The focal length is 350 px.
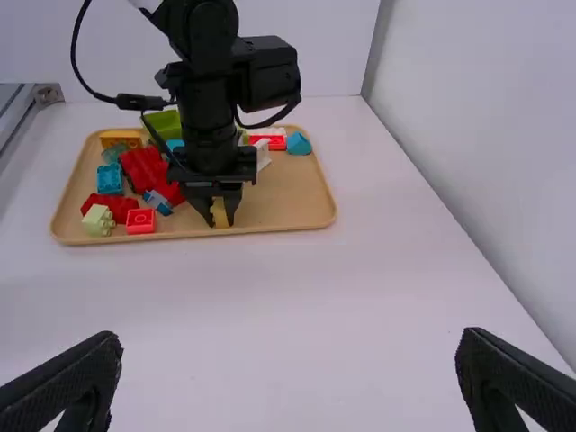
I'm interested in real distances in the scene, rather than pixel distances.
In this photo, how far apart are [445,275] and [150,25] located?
2.108 feet

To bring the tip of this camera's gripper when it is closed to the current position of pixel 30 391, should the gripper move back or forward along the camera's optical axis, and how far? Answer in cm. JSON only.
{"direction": "back", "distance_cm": 3.1}

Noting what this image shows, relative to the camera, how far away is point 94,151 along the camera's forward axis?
1.899 feet

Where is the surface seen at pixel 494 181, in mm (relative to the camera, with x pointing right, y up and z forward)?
(286, 54, 488)

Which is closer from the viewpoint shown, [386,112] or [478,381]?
[478,381]

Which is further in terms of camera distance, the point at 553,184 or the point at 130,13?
the point at 130,13

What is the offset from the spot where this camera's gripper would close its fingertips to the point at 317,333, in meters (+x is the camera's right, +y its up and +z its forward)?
(0.030, -0.087, 0.286)

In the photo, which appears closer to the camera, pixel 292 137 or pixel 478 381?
pixel 478 381

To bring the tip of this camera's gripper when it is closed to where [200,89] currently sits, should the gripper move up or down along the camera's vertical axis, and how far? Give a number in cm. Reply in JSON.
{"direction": "up", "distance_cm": 16.0}

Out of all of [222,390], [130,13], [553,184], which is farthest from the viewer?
[130,13]

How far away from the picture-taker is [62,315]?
370mm

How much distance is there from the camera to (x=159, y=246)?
44.9cm

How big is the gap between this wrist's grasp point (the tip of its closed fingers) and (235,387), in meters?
0.273

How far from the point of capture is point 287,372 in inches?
13.68

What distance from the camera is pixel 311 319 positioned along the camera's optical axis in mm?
393

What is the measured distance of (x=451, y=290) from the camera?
17.25 inches

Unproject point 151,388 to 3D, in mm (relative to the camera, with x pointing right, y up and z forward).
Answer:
(-128, -157, 326)

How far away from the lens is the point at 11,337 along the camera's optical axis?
0.349m

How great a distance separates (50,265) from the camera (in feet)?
1.358

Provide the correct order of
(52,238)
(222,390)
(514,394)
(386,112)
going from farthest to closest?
(386,112)
(52,238)
(222,390)
(514,394)

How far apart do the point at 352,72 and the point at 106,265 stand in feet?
2.069

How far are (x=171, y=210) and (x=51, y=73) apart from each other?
0.419m

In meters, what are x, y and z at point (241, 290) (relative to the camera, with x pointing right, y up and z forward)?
(-0.055, -0.081, 0.411)

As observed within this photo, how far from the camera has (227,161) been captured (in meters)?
0.400

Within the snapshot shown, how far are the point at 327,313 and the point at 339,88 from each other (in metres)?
0.569

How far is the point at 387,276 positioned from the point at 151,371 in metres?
0.287

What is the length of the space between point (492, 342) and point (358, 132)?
65.4 centimetres
